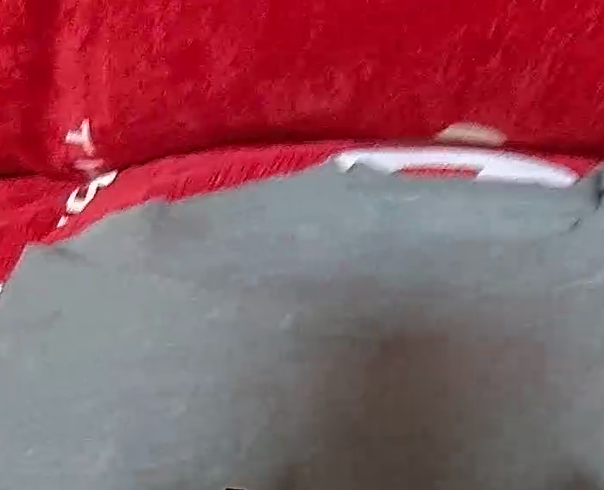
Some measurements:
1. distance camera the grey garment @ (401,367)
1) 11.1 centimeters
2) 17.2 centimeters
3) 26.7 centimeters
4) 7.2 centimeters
2
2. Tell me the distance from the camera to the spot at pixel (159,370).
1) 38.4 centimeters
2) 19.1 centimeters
2
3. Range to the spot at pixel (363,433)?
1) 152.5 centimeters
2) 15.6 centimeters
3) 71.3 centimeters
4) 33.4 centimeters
2
